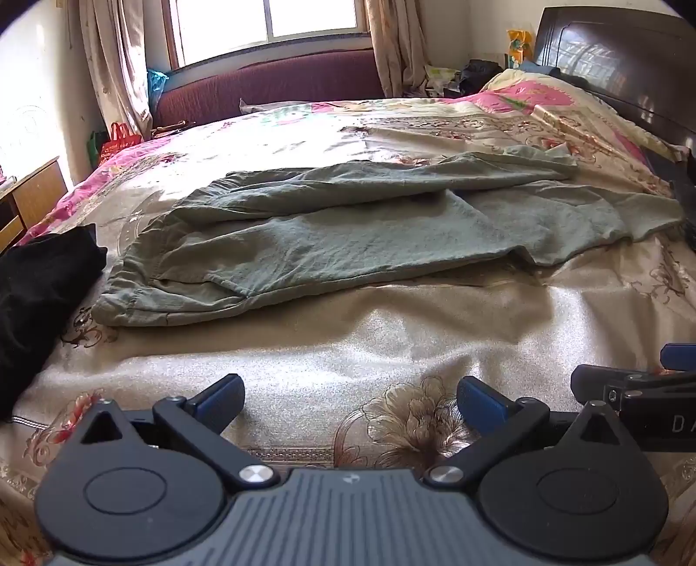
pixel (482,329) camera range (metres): 0.205
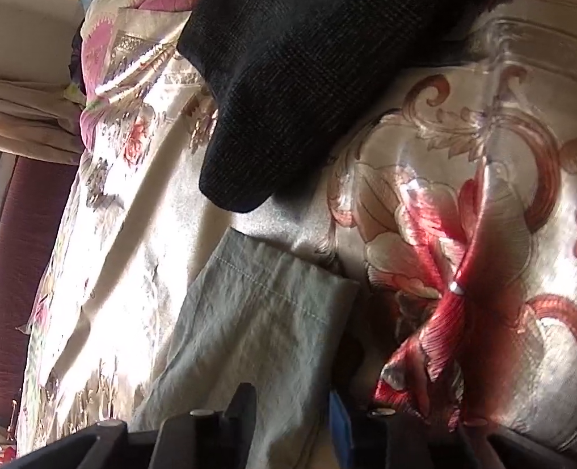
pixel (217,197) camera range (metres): 0.204
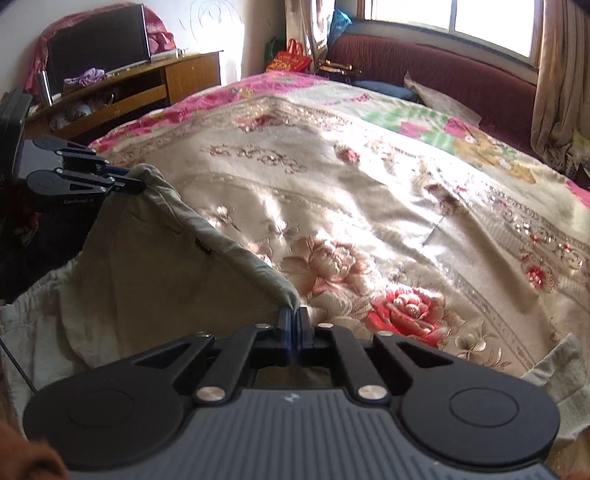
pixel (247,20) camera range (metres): 1.637
